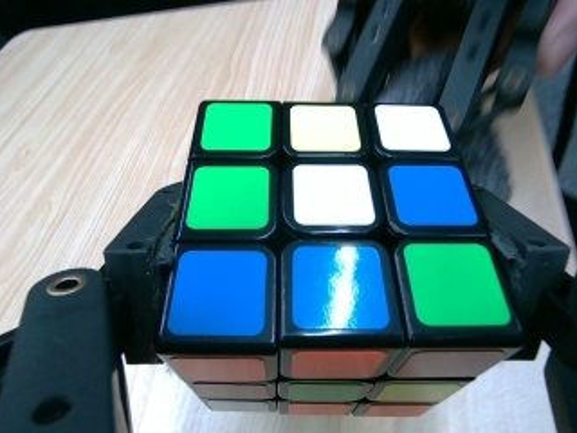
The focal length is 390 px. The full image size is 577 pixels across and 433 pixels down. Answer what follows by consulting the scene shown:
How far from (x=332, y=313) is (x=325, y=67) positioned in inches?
12.24

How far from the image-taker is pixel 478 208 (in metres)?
0.083

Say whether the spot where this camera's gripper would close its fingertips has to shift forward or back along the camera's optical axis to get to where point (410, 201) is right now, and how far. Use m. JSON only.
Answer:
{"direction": "back", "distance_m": 0.028}

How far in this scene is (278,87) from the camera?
13.34 inches

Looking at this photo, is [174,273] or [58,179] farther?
[58,179]

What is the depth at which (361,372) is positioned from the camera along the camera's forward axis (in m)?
0.077

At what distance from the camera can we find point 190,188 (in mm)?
86

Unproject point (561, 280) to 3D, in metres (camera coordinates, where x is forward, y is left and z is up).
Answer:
(0.076, -0.054, -0.013)

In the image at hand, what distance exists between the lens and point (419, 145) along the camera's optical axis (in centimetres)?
9.2

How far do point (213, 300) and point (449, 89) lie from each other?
4.32 inches

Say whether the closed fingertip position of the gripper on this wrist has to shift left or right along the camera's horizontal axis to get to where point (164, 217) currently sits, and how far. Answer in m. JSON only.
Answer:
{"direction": "left", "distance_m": 0.038}

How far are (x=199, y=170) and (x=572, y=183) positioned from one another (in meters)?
1.218

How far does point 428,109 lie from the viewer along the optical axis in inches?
3.94

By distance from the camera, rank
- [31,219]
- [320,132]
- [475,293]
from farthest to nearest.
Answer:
[31,219], [320,132], [475,293]

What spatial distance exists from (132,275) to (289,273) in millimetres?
30

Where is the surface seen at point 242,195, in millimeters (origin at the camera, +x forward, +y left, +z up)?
(85, 10, 4)

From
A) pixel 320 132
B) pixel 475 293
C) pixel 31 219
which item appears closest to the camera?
pixel 475 293

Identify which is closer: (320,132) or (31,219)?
(320,132)

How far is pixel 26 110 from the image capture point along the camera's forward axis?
40.6 cm

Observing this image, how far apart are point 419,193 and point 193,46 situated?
0.395 meters

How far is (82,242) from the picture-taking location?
0.277 m

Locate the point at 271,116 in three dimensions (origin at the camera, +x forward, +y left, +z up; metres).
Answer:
(0.099, 0.004, 0.025)

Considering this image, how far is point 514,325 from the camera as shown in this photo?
0.068m

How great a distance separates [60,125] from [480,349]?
1.359ft

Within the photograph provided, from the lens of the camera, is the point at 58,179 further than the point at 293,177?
Yes

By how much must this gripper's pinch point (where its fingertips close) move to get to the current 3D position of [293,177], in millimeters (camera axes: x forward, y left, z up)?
(-24, 10, 11)

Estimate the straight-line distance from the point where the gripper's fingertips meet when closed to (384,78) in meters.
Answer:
0.078
